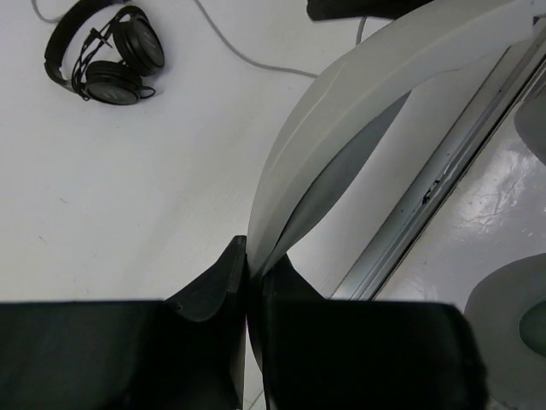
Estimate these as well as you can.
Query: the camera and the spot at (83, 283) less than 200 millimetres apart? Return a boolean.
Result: false
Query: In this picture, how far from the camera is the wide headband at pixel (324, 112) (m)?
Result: 0.089 metres.
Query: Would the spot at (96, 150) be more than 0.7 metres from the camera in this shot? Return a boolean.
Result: false
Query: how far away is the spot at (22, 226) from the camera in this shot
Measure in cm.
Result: About 48.4 centimetres from the camera.
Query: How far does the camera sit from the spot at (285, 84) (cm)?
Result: 43.7 centimetres or so.
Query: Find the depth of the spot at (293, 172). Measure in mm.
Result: I'd estimate 89 millimetres.
